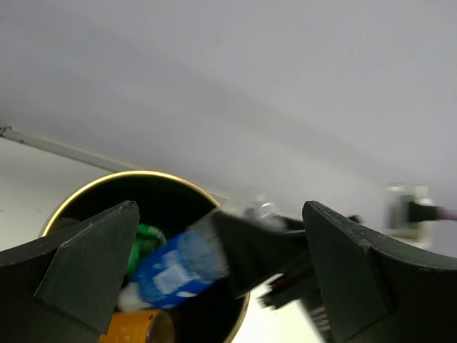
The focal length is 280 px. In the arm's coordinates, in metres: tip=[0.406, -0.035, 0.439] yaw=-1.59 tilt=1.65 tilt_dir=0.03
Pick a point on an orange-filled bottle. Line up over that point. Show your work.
Orange-filled bottle: pixel (145, 326)
Where the gripper would land: (128, 317)
Error right in the picture: about 0.016 m
Error up in the picture: about -0.010 m
Picture right, in the arm's axes = (cos(yaw), sin(yaw)) = (cos(-1.59), sin(-1.59)) = (-0.019, -1.000)
Picture up, in the arm's axes = (-sin(yaw), cos(yaw)) = (1.000, -0.019)
Move = error right * picture right + error up * picture up = 0.016 * (-0.019, -1.000) + (-0.010) * (1.000, -0.019) = (-0.010, -0.016) m
Goal = tip + move = (0.406, -0.035) + (-0.010, -0.016) = (0.396, -0.051) m
Distance to move = sqrt((-0.010)^2 + (-0.016)^2) = 0.019 m
Already lined up (within 0.02 m)? 0.019 < 0.02, so yes
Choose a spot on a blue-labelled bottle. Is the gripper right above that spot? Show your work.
Blue-labelled bottle: pixel (180, 269)
Where the gripper would land: (128, 317)
Error right in the picture: about 0.027 m
Error up in the picture: about 0.031 m
Picture right, in the arm's axes = (cos(yaw), sin(yaw)) = (cos(-1.59), sin(-1.59)) = (-0.019, -1.000)
Picture up, in the arm's axes = (-sin(yaw), cos(yaw)) = (1.000, -0.019)
Move = error right * picture right + error up * picture up = 0.027 * (-0.019, -1.000) + 0.031 * (1.000, -0.019) = (0.030, -0.028) m
Goal = tip + move = (0.406, -0.035) + (0.030, -0.028) = (0.436, -0.063) m
Distance to move = sqrt(0.030^2 + (-0.028)^2) = 0.041 m
Lined up (within 0.02 m)? 0.041 >= 0.02, so no
